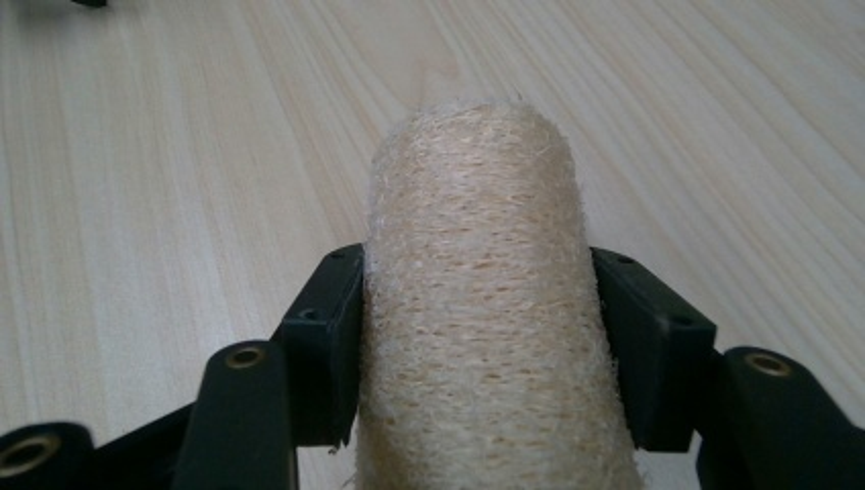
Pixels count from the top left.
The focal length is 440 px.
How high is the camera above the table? 137 mm.
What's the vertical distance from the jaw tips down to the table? 31 mm.
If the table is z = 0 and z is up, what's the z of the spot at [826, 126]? 0 mm.
